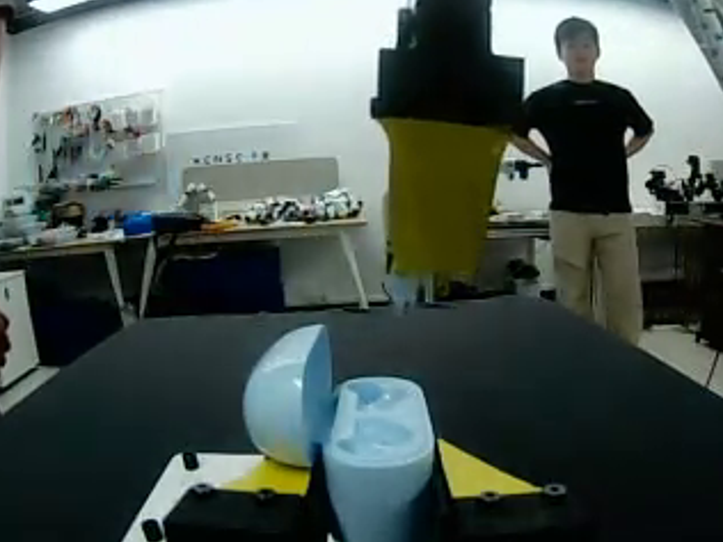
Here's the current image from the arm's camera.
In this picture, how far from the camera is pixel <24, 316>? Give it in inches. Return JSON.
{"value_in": 92.3}

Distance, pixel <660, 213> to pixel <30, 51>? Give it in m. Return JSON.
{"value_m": 4.749}

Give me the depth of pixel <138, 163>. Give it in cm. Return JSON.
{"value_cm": 298.9}

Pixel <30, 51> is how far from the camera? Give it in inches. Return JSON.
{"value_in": 114.0}

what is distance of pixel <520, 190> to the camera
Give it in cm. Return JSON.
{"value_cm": 276.5}

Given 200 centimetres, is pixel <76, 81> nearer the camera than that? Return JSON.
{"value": false}

